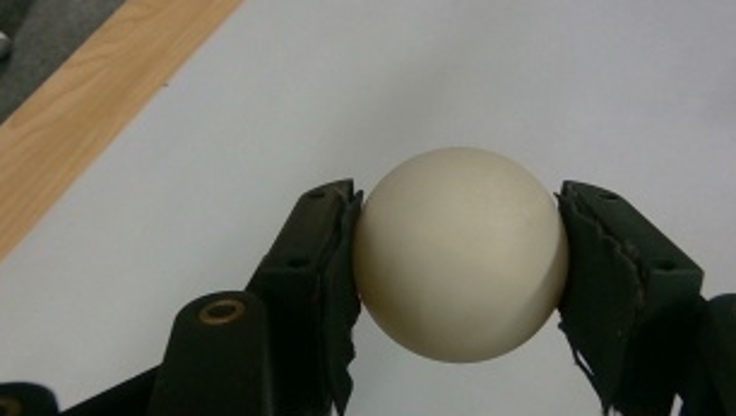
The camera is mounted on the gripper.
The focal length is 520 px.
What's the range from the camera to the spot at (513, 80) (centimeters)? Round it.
32 centimeters.

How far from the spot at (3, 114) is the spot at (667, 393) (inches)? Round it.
55 inches.

